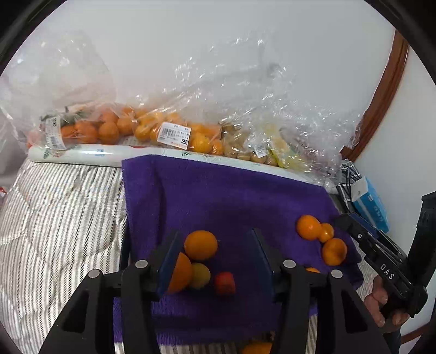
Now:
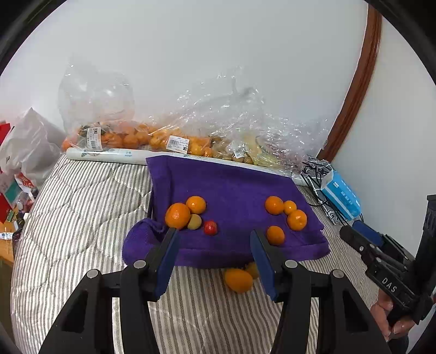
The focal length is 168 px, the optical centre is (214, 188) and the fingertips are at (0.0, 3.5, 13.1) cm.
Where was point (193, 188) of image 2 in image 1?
[196, 208]
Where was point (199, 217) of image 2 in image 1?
[205, 268]
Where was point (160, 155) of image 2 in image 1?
[145, 154]
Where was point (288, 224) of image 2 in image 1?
[323, 257]
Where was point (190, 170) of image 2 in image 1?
[191, 179]
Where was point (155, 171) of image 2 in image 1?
[135, 181]
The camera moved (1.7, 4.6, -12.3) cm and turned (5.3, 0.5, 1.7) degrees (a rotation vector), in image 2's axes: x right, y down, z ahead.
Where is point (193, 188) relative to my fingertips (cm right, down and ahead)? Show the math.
Match in image 1: (196, 208)
Lens distortion: small
Without the rotation = (196, 208) rotated by (-5.3, -0.5, -1.7) degrees = (195, 225)
Disparity in y = 225 - 188 = 37 px
Pixels from centre = 225 - 188 = 37 px
Depth = (focal length * move down - pixels from centre * move ahead) / disparity = (168 * 4.6 - 37 * (-12.3)) / 37 = (772.8 - (-455.1)) / 37 = 1227.9 / 37 = 33.2 cm
Right of the camera = (x - centre x) * depth / focal length = (193 - 214) * 33.2 / 168 = -4.2 cm
Down from the camera = (y - centre y) * depth / focal length = (188 - 188) * 33.2 / 168 = 0.0 cm
Offset = (right, down, depth) - fingertips = (-4.2, 0.0, 33.2) - (0.0, 3.5, 13.1) = (-4.2, -3.5, 20.1) cm
Is that point where the fingertips would close? no
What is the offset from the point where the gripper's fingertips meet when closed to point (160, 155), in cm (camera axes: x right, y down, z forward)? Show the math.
Match in image 1: (145, 154)
Lens distortion: small
Without the rotation = (145, 154) rotated by (-5.3, -0.5, -1.7) degrees = (143, 172)
Disparity in x = 143 - 160 = -17 px
Pixels from centre = 143 - 214 = -71 px
Depth = (focal length * move right - pixels from centre * move ahead) / disparity = (168 * 1.7 - (-71) * (-12.3)) / (-17) = (285.6 - 873.3) / (-17) = -587.7 / (-17) = 34.6 cm
Right of the camera ~ -11.6 cm
Down from the camera ~ -7.3 cm
Offset = (right, down, depth) - fingertips = (-11.6, -7.3, 34.6) - (0.0, 3.5, 13.1) = (-11.6, -10.8, 21.5) cm
Is that point where the fingertips would close? no
